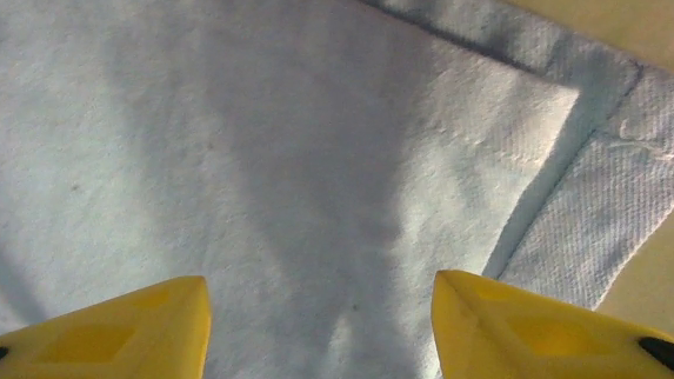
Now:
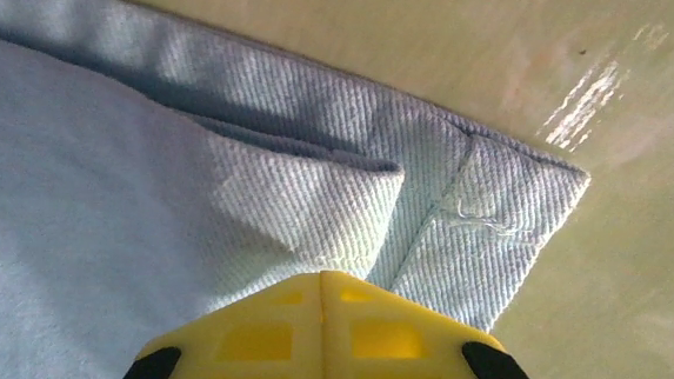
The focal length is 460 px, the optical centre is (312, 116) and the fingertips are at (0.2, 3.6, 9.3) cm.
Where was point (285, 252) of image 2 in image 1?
[472, 145]
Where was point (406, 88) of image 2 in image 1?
[582, 28]
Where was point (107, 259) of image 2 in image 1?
[307, 155]
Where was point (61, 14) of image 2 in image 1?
out of view
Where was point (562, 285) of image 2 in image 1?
out of view
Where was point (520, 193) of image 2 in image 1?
out of view
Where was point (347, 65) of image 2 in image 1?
[534, 6]
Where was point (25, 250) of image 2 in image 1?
[238, 143]
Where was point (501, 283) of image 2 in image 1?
[650, 208]
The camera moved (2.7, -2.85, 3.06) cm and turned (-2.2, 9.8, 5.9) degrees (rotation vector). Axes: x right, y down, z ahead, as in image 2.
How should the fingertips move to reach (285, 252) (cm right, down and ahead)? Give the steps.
Same point in image 1: (472, 145)
Lens distortion: small
Without the rotation = (472, 145) rotated by (2.2, -9.8, -5.9) degrees = (389, 115)
Shift in y = 115 - 252 = -137 px
Pixels from centre = 115 - 116 = -1 px
Depth = (focal length * move down - pixels from centre * move ahead) / shift = (460 * (-2.85) - (-1) * 3.06) / (-137) = (-1311 - (-3.06)) / (-137) = -1307.94 / (-137) = 9.5 cm
Right of the camera = (x - centre x) * depth / focal length = (285 - 312) * 9.5 / 460 = -0.6 cm
Down from the camera = (y - centre y) * depth / focal length = (252 - 116) * 9.5 / 460 = 2.8 cm
Offset = (right, down, depth) - fingertips = (-0.6, 2.8, 9.5) - (0.2, 3.6, 9.3) = (-0.8, -0.8, 0.2) cm
If I closed now, would that point be between the fingertips? maybe
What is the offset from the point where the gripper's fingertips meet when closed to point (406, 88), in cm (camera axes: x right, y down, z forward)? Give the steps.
Same point in image 1: (582, 28)
Lens distortion: small
Without the rotation = (582, 28) rotated by (2.2, -9.8, -5.9) degrees = (477, -5)
Shift in y = -5 - 88 = -93 px
Pixels from centre = -5 - 116 = -121 px
Depth = (focal length * move down - pixels from centre * move ahead) / shift = (460 * (-2.85) - (-121) * 3.06) / (-93) = (-1311 - (-370.26)) / (-93) = -940.74 / (-93) = 10.1 cm
Right of the camera = (x - centre x) * depth / focal length = (406 - 312) * 10.1 / 460 = 2.1 cm
Down from the camera = (y - centre y) * depth / focal length = (88 - 116) * 10.1 / 460 = -0.6 cm
Offset = (right, down, depth) - fingertips = (2.1, -0.6, 10.1) - (0.2, 3.6, 9.3) = (1.9, -4.2, 0.8) cm
If I closed now, would that point be between the fingertips? no
